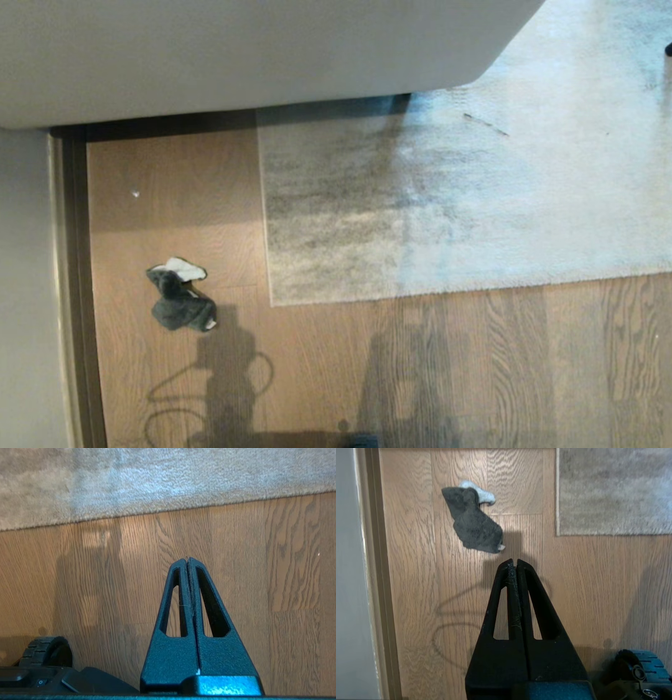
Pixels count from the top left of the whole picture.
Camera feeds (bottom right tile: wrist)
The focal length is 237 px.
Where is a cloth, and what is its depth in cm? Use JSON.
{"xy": [473, 524], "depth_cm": 47.8}
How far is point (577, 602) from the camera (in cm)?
58.4
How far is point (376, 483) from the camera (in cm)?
51.9
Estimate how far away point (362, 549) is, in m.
0.486
